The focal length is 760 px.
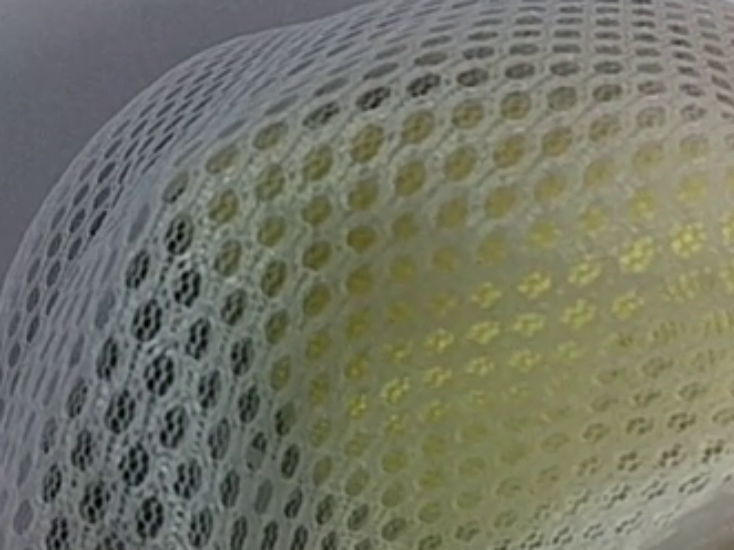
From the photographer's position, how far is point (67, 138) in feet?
0.473

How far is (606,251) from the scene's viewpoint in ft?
0.265

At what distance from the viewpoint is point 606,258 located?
0.081 m

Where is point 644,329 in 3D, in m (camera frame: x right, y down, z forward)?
(0.031, 0.006, 0.082)

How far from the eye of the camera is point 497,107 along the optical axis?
0.083 metres

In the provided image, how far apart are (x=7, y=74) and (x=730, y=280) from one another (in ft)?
0.437

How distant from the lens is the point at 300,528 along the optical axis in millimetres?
86

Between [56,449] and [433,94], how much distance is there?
5.8 centimetres

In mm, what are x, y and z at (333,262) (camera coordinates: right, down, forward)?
(-4, -1, 83)

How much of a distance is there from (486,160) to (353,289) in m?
0.020

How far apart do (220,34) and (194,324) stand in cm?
9.7

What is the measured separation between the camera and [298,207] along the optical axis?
0.082 meters

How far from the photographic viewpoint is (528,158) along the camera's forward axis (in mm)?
81

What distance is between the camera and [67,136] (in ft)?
0.473

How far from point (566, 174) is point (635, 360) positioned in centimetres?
2.3

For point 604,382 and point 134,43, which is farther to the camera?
point 134,43

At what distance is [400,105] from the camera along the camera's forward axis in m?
0.083

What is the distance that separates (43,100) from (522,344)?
11.0cm

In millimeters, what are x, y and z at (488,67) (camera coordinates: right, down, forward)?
(14, -24, 85)

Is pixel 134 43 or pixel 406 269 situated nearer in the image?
pixel 406 269
